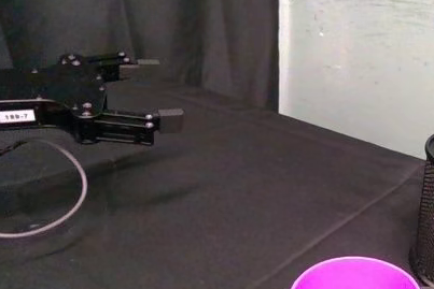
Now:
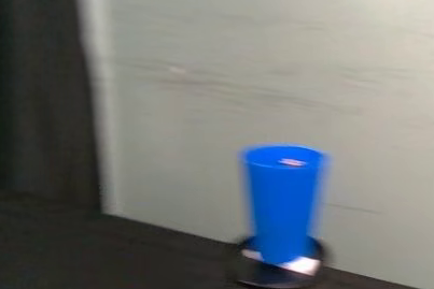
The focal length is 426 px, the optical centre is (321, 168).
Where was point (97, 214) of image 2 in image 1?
[276, 114]
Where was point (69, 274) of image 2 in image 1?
[252, 162]
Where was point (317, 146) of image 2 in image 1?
out of view
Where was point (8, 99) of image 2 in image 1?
[202, 7]
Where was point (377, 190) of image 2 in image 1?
out of view
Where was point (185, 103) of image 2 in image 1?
[361, 15]
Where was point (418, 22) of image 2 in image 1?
out of view
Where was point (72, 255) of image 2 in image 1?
[254, 146]
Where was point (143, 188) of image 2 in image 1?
[311, 104]
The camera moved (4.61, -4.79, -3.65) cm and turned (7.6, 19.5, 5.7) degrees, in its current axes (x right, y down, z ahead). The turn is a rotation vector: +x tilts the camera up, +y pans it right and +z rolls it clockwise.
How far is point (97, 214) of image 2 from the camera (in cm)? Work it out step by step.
Same point in image 1: (276, 114)
Lens distortion: small
Corrected for the turn = (276, 114) rotated by (-7.6, -19.5, -5.7) degrees = (116, 182)
Disparity in y = 182 - 214 = -32 px
Pixels from centre = 182 - 168 = 14 px
Depth = (focal length * move down - pixels from centre * move ahead) / disparity = (426 * (-4.79) - 14 * (-3.65)) / (-32) = (-2040.54 - (-51.1)) / (-32) = -1989.44 / (-32) = 62.2 cm
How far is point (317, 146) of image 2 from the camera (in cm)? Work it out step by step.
Same point in image 1: out of view, so can't triangulate
Depth: about 79.4 cm
